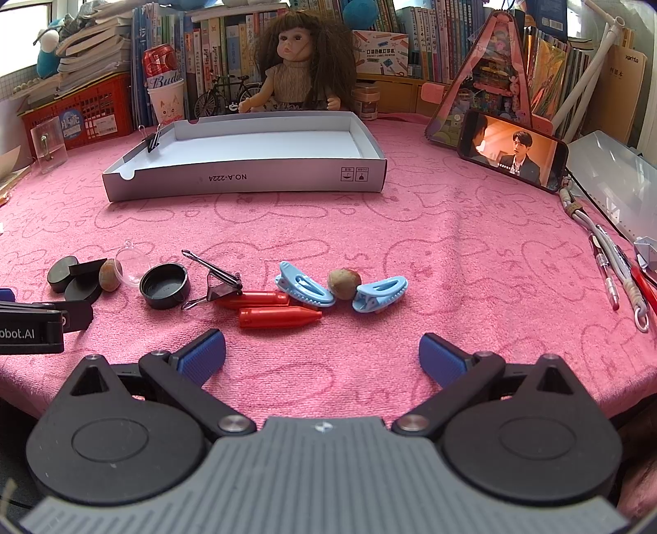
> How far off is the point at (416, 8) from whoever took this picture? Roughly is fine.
45 centimetres
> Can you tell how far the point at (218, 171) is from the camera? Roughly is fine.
27 centimetres
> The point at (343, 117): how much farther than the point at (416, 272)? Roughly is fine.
25 centimetres
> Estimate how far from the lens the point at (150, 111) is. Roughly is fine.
54 centimetres
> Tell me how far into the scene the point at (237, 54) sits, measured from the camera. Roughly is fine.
53 centimetres
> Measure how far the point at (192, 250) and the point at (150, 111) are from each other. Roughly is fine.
54 centimetres
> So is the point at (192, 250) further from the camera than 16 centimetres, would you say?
yes
